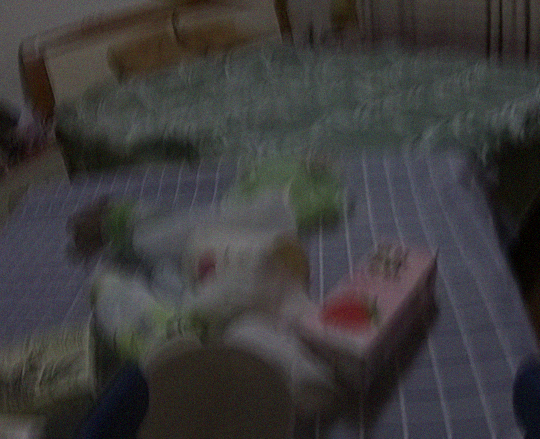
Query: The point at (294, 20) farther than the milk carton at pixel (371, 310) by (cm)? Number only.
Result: 291.3
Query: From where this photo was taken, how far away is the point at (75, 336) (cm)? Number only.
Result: 30.8
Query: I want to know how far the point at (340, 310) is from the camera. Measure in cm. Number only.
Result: 27.2
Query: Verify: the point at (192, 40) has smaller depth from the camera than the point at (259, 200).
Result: no
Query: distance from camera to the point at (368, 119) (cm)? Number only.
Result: 125.1
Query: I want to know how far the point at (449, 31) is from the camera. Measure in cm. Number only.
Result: 277.0
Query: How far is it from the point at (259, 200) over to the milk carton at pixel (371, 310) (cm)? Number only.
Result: 14.3
